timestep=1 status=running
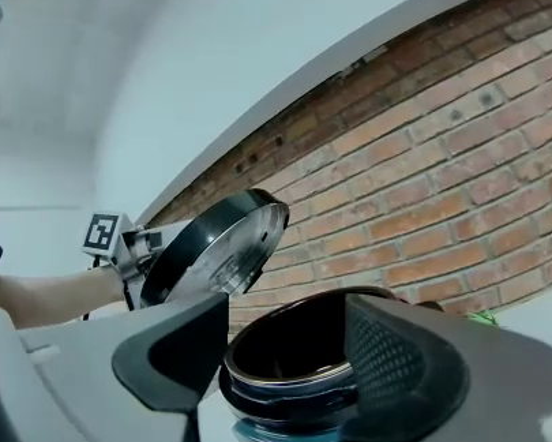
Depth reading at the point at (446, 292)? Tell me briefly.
Looks like 380 mm.
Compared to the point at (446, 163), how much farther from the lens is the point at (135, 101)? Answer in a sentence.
It's 493 mm deeper.
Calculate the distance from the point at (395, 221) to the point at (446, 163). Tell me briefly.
About 174 mm, straight-line.
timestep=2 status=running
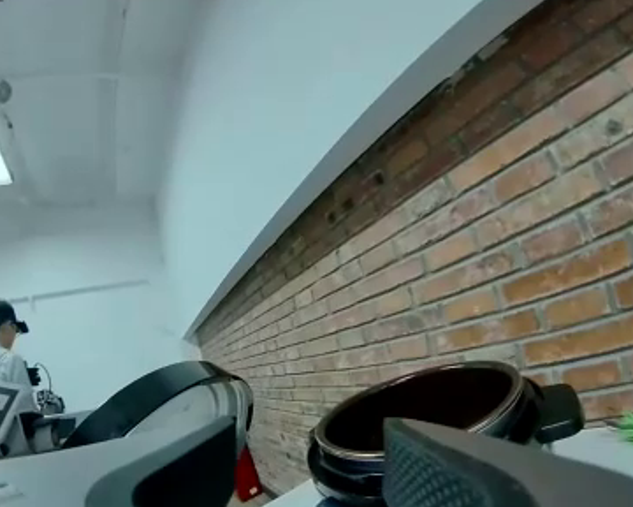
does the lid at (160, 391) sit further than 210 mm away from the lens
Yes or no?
no
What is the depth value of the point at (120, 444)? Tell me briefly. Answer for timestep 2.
Looks like 49 mm.
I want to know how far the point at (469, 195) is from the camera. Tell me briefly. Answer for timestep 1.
Somewhere near 332 mm.
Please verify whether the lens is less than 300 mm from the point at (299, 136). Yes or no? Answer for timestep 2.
no
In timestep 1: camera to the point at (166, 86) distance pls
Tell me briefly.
Approximately 669 mm.
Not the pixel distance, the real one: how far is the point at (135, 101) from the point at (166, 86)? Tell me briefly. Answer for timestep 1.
Around 351 mm, point to point.
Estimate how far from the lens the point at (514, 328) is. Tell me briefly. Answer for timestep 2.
Roughly 407 mm from the viewpoint.
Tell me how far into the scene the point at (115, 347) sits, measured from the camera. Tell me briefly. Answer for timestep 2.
Depth: 2133 mm.
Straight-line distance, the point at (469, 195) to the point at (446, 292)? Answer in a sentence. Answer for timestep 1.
The distance is about 222 mm.
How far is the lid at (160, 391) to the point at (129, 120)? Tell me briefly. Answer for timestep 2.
2711 mm or so.
